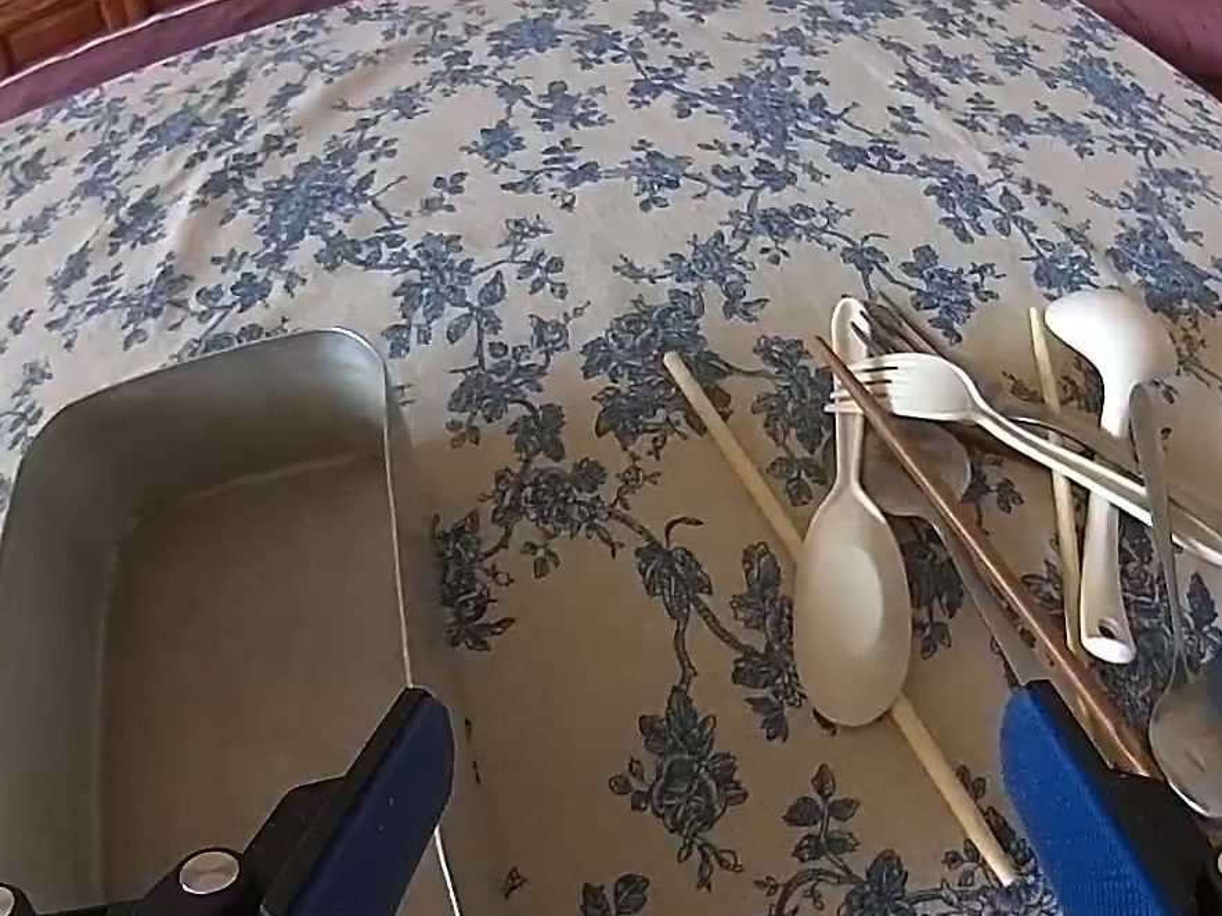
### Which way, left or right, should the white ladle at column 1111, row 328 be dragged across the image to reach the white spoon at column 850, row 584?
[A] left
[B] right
A

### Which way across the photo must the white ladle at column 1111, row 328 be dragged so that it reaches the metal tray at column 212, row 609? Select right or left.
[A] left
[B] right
A

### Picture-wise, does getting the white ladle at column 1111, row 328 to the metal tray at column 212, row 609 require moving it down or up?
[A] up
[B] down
B

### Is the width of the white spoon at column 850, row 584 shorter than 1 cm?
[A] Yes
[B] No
B

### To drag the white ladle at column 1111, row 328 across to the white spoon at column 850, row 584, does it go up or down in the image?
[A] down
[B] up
A

